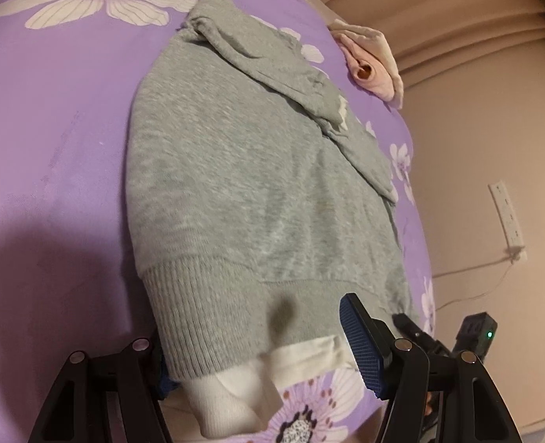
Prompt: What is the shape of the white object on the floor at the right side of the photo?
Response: Long and rectangular

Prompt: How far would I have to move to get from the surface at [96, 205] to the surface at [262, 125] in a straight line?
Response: 14.6 cm.

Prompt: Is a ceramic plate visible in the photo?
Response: No, there is no ceramic plate visible in the photo.

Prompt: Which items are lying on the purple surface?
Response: Grey garment, white cloth, folded pink and cream cloth

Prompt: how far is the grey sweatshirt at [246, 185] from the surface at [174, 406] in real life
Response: 13.4 cm.

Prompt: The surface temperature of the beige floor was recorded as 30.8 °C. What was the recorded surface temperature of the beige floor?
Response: The recorded surface temperature of the beige floor was 30.8 °C.

